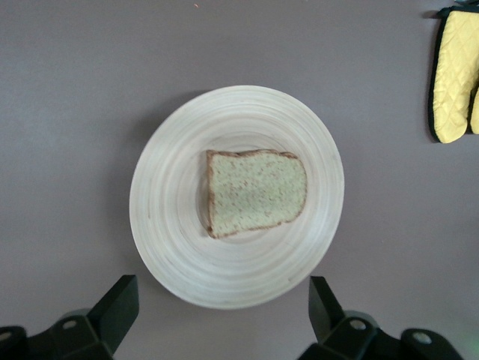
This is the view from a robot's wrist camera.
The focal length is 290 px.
the plate seen at (242, 270) offset left or right - 0.010m to the right
the plate seen at (242, 270) depth value - 0.422m
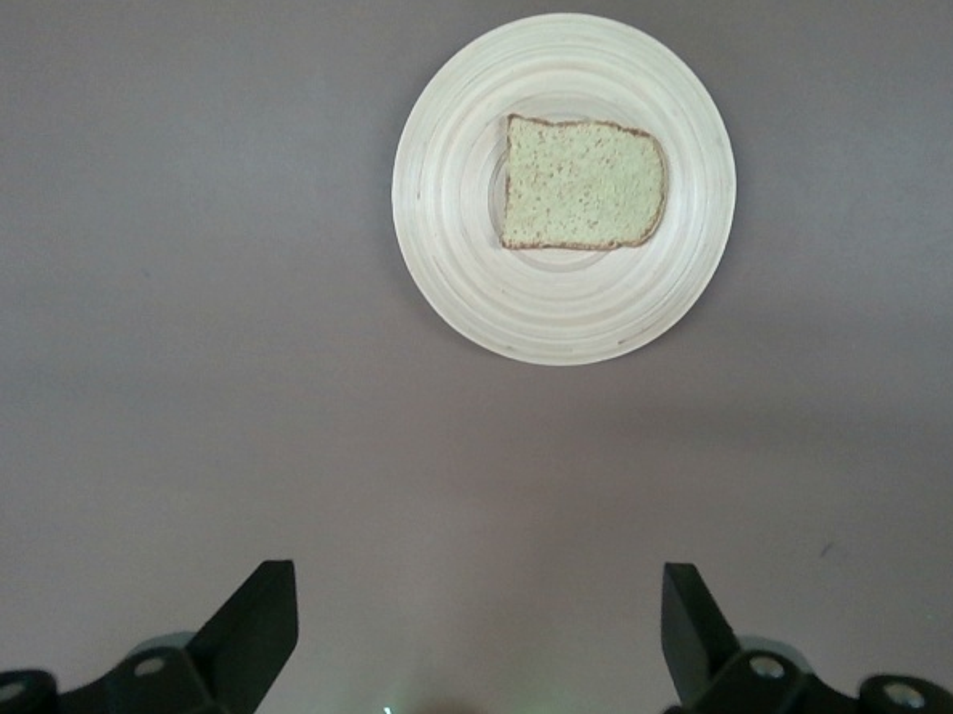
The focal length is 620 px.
the plate seen at (547, 305) offset left or right - 0.037m to the right
the plate seen at (547, 305) depth value - 0.588m
